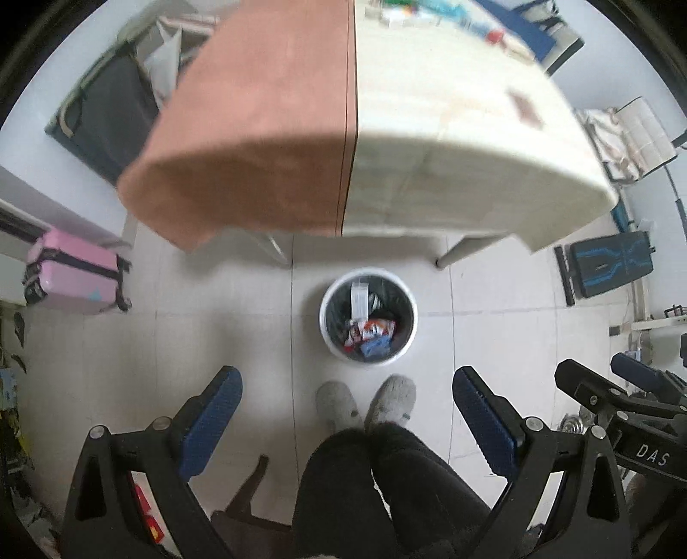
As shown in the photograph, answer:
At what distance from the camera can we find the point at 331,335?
677mm

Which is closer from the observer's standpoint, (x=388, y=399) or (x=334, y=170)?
(x=334, y=170)

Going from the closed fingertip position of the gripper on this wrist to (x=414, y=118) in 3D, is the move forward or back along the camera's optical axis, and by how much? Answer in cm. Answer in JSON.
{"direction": "forward", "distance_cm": 9.6}

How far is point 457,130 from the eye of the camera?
22.7cm

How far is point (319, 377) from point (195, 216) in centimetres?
66.4

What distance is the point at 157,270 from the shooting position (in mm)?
874

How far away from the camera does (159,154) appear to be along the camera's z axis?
8.34 inches

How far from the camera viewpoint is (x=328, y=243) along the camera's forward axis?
929 mm

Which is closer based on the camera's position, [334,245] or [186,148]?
[186,148]

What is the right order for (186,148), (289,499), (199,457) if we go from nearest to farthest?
(199,457)
(186,148)
(289,499)

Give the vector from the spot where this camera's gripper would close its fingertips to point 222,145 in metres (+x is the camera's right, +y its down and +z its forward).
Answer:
(-0.125, -0.184, 0.087)

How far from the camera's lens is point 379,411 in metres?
0.805

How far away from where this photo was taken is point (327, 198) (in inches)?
13.43

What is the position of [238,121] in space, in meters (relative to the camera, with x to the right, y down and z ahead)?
(-0.113, -0.180, 0.219)

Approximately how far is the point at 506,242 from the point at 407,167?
946mm

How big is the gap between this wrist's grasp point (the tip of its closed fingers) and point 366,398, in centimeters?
79.6

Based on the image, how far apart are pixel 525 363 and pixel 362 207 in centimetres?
100.2

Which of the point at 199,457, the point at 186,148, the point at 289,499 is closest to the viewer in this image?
the point at 199,457

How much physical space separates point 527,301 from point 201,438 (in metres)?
1.204

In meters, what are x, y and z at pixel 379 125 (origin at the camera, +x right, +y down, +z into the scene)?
(0.033, -0.165, 0.222)

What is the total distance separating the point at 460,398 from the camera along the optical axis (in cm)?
10.1

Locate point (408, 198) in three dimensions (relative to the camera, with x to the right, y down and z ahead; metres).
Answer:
(0.085, -0.129, 0.338)

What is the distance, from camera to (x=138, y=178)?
224 mm

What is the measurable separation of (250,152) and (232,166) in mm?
34

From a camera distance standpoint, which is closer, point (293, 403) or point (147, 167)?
point (147, 167)

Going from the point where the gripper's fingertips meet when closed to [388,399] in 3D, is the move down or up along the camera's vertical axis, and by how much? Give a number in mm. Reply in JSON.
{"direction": "down", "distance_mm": 315}

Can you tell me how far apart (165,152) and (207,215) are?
143 millimetres
